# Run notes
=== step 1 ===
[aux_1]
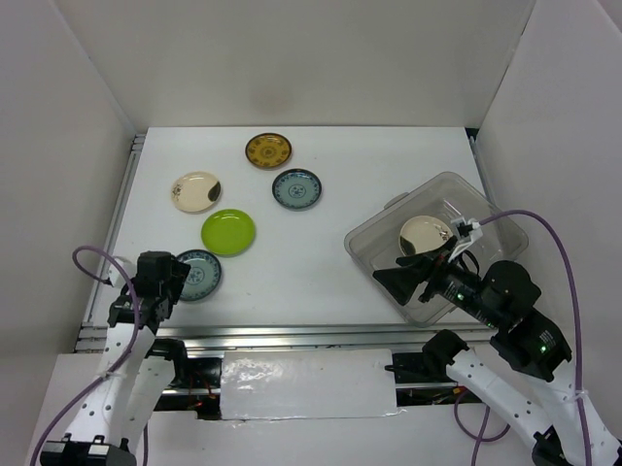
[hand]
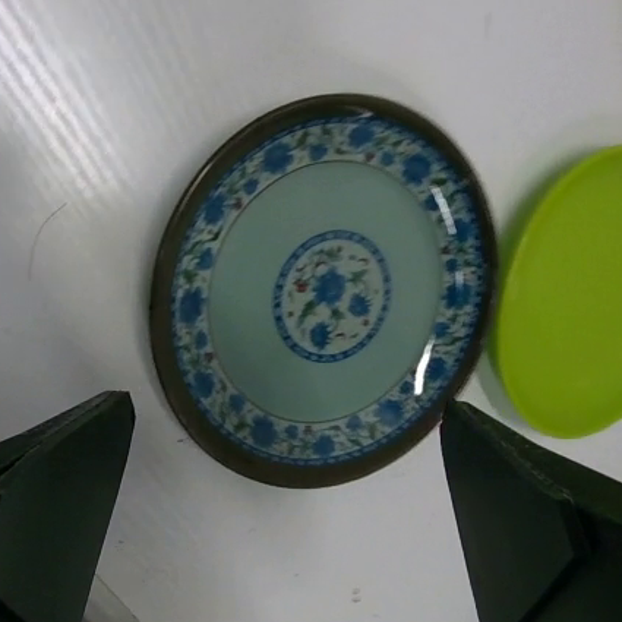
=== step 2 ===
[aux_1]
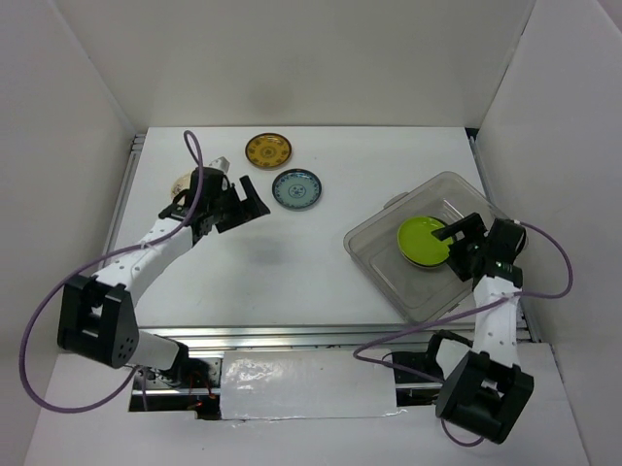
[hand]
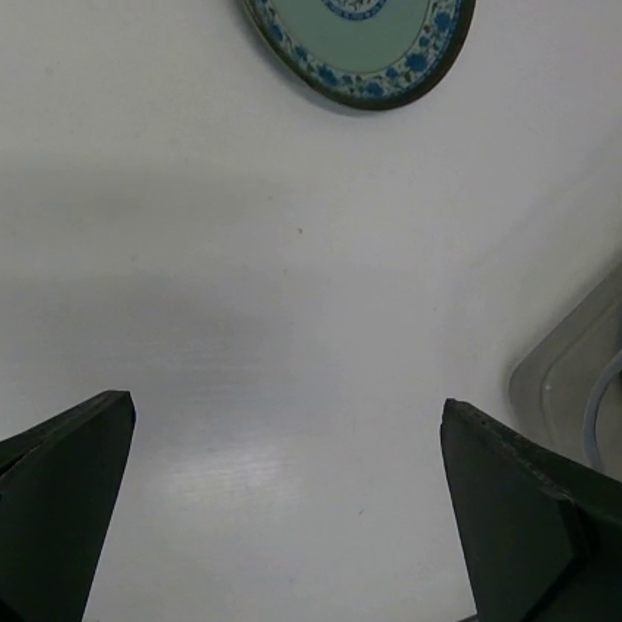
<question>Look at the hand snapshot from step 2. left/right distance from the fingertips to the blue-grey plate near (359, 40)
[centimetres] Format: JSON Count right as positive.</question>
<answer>{"right_cm": 3.2}</answer>
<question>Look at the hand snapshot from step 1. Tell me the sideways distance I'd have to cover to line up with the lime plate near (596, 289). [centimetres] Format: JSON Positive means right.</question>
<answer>{"right_cm": 15.6}</answer>
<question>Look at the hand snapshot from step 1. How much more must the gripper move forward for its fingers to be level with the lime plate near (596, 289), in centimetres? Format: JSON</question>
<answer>{"answer_cm": 13.1}</answer>
